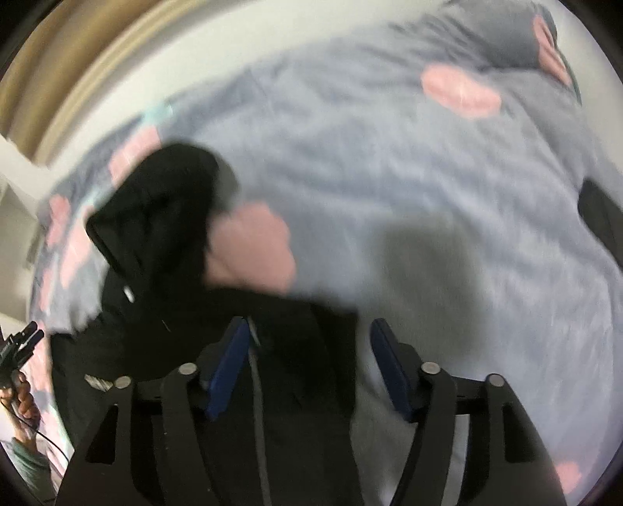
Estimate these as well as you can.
Which of point (384, 134) and point (265, 405) is the camera farther from? Reply in plain English. Answer: Point (384, 134) is more distant.
What distance is point (236, 274) from the camera at? Reply in plain English. Answer: Its depth is about 262 millimetres.
whats closer to the camera point (236, 187) or point (300, 268)
Reply in plain English. Answer: It's point (300, 268).
How far from point (163, 176) is point (140, 287)? Reply in plain English. Answer: My estimate is 155 millimetres.
In the actual world, point (236, 274) is how far from point (236, 187)? Reply in plain English. Answer: Close to 125 millimetres.
Please tell me the depth of point (140, 287) as seen from the camera. Reply in plain English. Answer: It's roughly 270 millimetres from the lens.
Give me the range from the camera to point (163, 176). Reply in plain English. Answer: About 270 millimetres from the camera.
